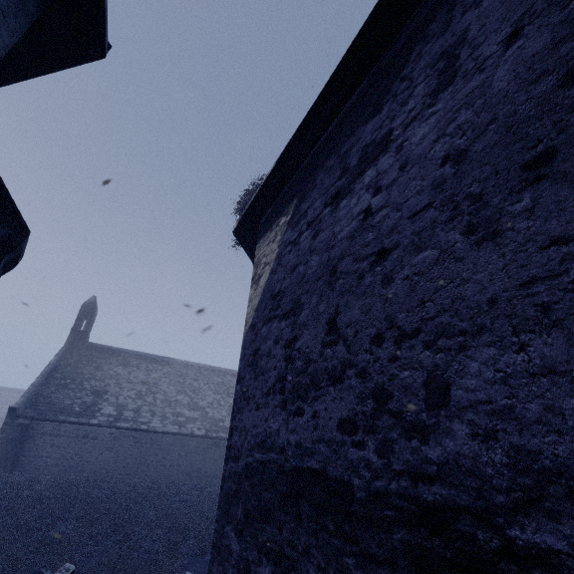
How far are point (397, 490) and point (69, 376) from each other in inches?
1050

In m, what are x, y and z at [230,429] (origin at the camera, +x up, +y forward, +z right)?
(-2.47, 5.57, -0.99)

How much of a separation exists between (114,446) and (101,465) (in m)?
1.15

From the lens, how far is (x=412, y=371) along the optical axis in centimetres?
249

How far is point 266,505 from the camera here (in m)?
3.79

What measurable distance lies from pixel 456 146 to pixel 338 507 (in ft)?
10.6

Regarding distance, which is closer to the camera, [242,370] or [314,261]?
[314,261]

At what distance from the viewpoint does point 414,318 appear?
2.60 metres

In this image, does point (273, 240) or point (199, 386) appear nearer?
point (273, 240)

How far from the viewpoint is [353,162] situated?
4.19 metres

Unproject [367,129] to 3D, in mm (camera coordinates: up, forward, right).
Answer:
(2037, 4102, 1028)

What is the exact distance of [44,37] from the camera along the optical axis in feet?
13.9

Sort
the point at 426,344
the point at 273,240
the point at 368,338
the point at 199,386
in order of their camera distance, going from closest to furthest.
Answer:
1. the point at 426,344
2. the point at 368,338
3. the point at 273,240
4. the point at 199,386

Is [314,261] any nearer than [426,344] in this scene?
No

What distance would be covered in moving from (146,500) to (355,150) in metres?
13.5

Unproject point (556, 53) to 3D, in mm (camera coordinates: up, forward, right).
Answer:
(1549, 2135, 1781)

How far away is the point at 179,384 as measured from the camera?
1052 inches

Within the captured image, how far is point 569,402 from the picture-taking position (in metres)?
1.63

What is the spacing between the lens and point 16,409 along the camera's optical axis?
59.8ft

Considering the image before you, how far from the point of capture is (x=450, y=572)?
1895 mm

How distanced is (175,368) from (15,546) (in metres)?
23.2

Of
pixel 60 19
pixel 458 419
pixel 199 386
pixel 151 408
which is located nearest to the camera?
pixel 458 419

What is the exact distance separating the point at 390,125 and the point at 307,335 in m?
2.65
